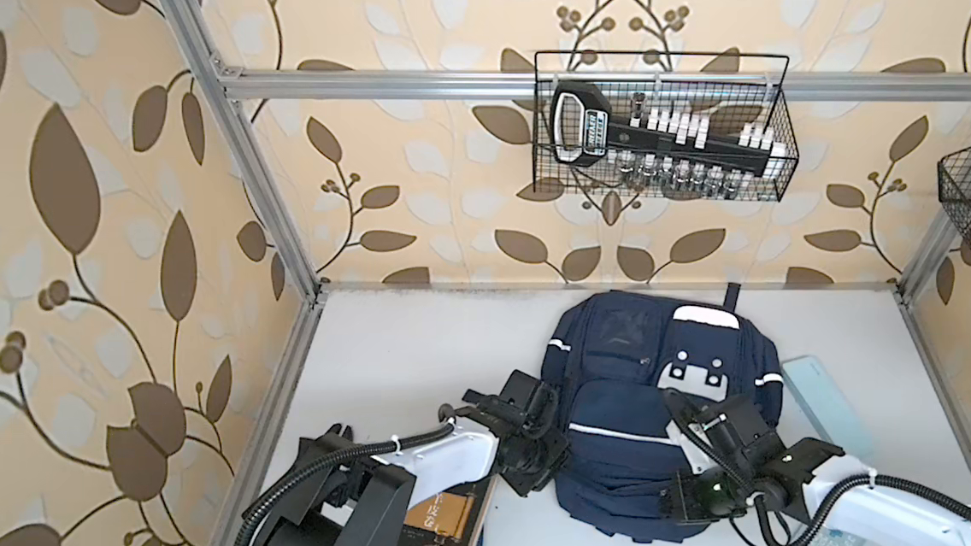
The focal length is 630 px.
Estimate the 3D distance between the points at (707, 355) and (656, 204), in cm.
28.7
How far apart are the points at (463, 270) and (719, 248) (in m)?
0.498
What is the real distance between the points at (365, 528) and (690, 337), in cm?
71.7
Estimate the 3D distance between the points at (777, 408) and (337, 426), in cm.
71.1
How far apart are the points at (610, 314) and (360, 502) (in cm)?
65.6
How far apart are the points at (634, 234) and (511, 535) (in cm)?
59.0
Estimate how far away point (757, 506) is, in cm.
65.7
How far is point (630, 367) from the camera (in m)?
1.057
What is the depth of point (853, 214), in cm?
113.3
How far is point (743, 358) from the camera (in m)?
1.054
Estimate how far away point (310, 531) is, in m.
0.503
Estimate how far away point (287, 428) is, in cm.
104.0
